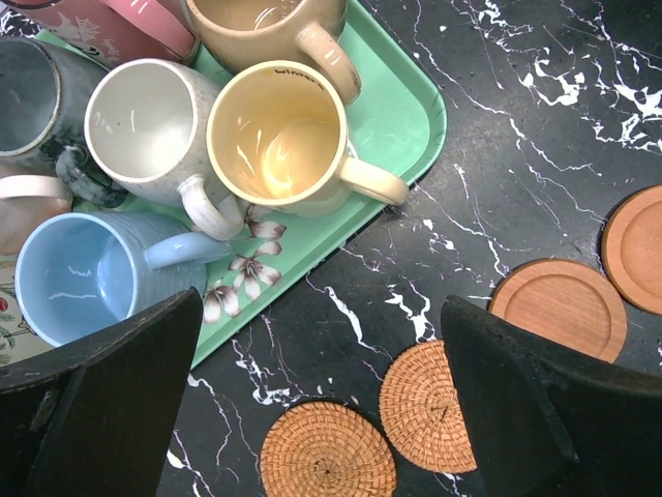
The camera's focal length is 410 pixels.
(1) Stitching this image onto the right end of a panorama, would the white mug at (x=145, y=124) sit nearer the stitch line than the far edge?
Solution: yes
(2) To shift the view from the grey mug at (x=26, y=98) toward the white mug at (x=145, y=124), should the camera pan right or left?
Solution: right
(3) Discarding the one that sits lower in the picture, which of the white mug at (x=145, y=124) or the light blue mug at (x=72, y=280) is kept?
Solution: the white mug
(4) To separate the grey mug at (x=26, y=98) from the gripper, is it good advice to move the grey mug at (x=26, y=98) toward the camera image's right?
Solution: no
